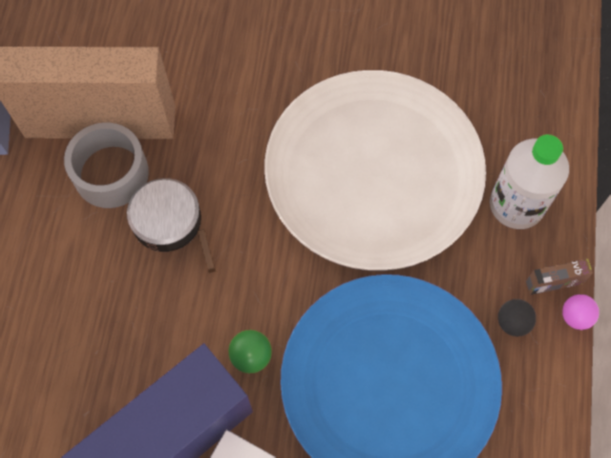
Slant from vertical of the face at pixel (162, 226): 90°
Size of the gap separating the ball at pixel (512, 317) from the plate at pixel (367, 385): 0.021 m
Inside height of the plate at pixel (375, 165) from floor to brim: 0.023 m
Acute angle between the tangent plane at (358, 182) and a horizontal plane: 0°
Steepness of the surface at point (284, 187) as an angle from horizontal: 23°
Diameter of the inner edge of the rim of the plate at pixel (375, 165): 0.264 m
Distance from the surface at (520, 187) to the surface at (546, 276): 0.109 m
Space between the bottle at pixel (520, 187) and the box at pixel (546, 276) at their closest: 0.064 m
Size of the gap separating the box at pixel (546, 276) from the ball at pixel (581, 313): 0.017 m
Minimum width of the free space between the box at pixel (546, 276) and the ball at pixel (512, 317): 0.020 m
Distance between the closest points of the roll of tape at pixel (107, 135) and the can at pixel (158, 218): 0.008 m
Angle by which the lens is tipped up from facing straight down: 22°
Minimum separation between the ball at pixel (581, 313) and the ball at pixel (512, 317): 0.033 m
